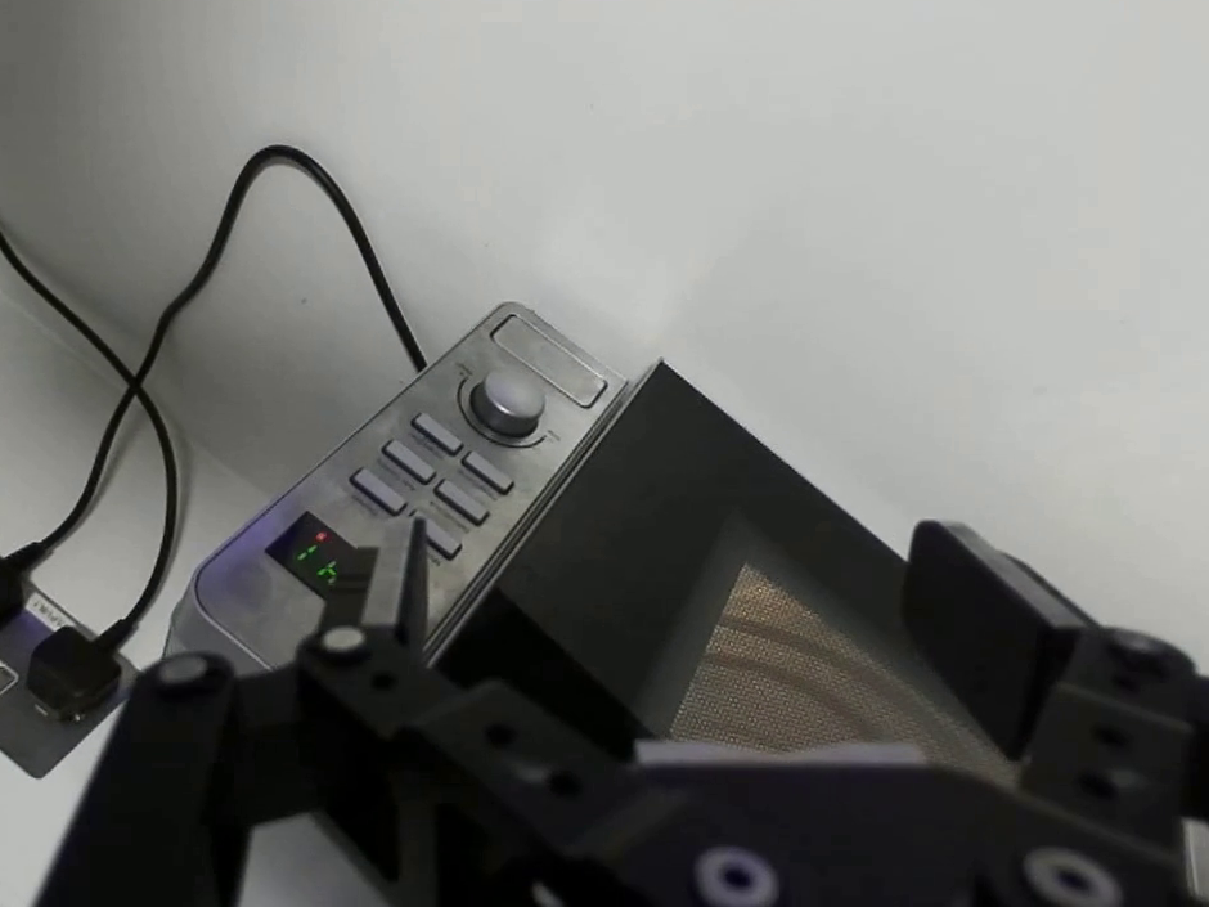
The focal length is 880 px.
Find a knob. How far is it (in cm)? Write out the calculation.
Position in the image: (509, 403)
Opposite edges: (476, 387), (539, 419)
Apparent size = sqrt((539 - 476)**2 + (419 - 387)**2) = 71 px
Physical size ~ 3.2 cm
Depth = focal length * physical size / apparent size = 880 * 3.2 / 71 = 39.7 cm
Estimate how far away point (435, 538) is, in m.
0.340
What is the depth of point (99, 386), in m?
0.696
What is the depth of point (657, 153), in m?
0.397
